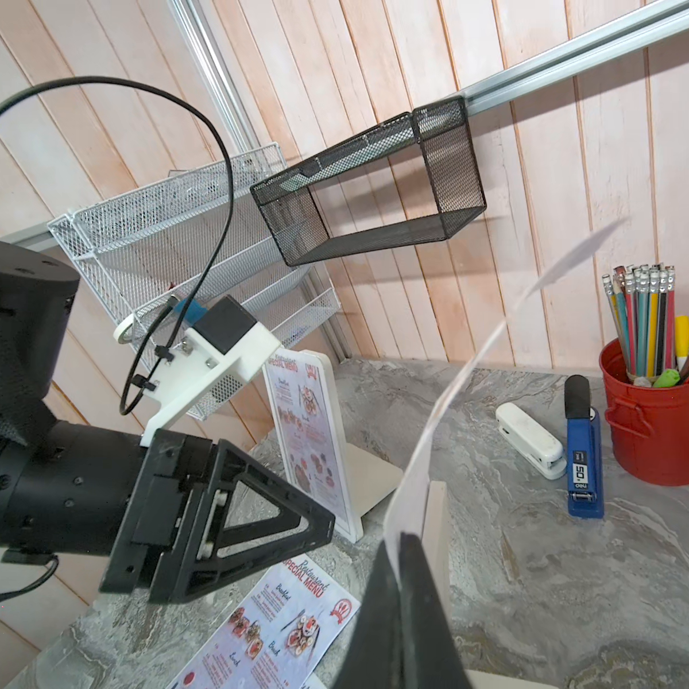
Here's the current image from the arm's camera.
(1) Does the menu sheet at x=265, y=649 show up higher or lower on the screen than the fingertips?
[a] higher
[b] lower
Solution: [b] lower
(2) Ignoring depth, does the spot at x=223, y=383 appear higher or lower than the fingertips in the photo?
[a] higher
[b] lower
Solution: [a] higher
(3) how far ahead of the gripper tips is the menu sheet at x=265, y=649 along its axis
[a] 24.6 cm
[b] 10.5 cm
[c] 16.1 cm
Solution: [c] 16.1 cm
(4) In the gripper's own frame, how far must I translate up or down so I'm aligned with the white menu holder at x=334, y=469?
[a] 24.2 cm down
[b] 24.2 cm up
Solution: [a] 24.2 cm down
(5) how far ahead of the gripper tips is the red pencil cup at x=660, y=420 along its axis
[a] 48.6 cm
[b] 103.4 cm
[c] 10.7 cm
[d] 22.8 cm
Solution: [d] 22.8 cm
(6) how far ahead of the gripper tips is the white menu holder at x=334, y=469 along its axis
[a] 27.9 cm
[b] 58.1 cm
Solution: [a] 27.9 cm
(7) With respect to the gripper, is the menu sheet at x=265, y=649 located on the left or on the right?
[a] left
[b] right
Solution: [a] left
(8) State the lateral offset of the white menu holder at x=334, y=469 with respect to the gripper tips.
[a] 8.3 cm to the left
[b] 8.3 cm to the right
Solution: [a] 8.3 cm to the left
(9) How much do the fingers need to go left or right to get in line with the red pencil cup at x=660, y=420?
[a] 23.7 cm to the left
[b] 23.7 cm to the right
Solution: [b] 23.7 cm to the right
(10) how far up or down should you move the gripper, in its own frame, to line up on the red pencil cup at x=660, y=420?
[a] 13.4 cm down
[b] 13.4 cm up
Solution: [a] 13.4 cm down
